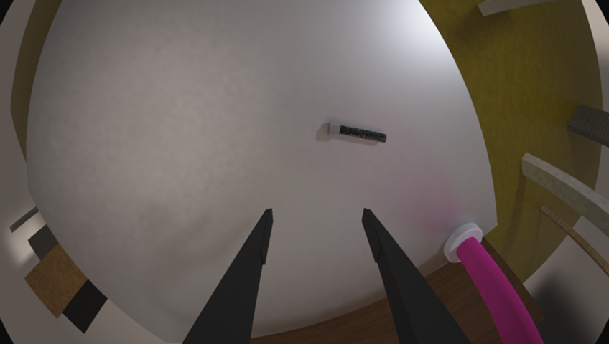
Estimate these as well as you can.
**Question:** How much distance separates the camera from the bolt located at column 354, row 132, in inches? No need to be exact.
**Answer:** 10 in.

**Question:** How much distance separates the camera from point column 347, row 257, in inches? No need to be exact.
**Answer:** 13 in.

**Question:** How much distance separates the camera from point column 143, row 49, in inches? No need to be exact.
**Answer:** 8 in.

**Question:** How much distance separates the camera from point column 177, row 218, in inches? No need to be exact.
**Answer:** 13 in.

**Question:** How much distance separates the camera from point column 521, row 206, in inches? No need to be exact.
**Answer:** 52 in.

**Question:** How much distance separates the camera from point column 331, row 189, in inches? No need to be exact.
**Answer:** 11 in.

